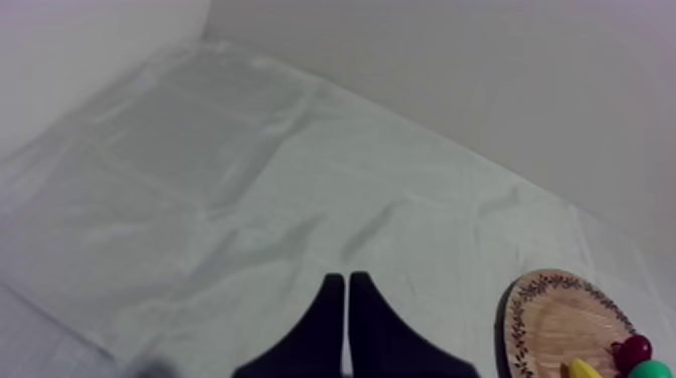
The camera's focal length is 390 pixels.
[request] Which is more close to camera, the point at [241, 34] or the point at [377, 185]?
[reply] point at [377, 185]
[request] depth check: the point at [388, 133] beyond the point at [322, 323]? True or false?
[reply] true
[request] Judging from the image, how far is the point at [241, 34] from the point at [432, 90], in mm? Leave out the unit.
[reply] 362
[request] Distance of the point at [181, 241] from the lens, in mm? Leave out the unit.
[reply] 341
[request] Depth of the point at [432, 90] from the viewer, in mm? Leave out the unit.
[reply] 645
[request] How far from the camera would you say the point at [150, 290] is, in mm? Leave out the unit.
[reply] 291
